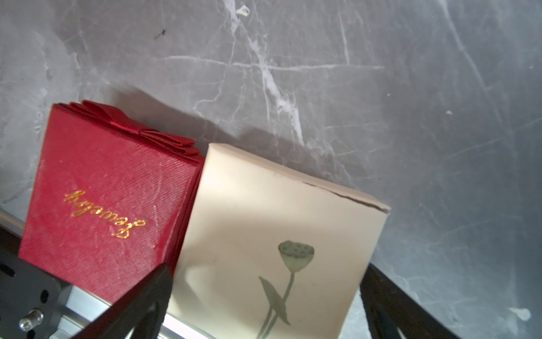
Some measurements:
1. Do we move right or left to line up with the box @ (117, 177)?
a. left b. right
a
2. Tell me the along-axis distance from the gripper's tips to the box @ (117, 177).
19 mm.
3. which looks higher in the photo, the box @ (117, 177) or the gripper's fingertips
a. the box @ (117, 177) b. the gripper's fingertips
a
